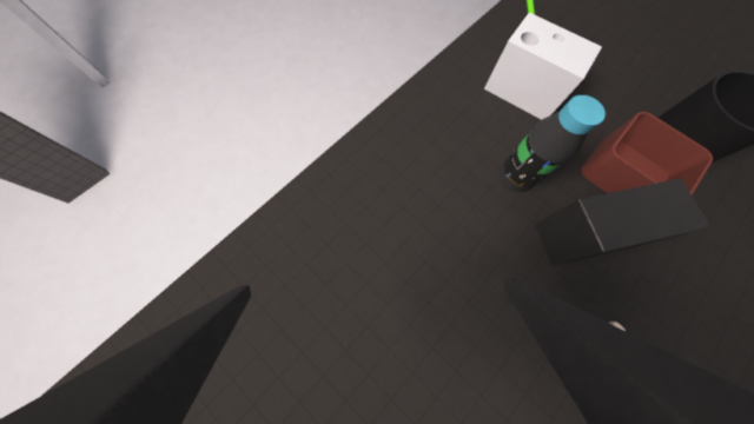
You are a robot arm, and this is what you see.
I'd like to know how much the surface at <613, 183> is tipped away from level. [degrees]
Around 90 degrees
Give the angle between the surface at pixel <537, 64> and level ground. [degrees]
Around 89 degrees
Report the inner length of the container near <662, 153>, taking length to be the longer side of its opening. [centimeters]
Around 8 centimetres
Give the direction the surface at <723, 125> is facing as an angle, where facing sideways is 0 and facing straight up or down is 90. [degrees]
Around 0 degrees
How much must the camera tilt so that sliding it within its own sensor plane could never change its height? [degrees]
Around 19 degrees
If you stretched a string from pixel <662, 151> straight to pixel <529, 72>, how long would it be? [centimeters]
Around 18 centimetres
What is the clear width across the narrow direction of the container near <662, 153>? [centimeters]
Around 7 centimetres
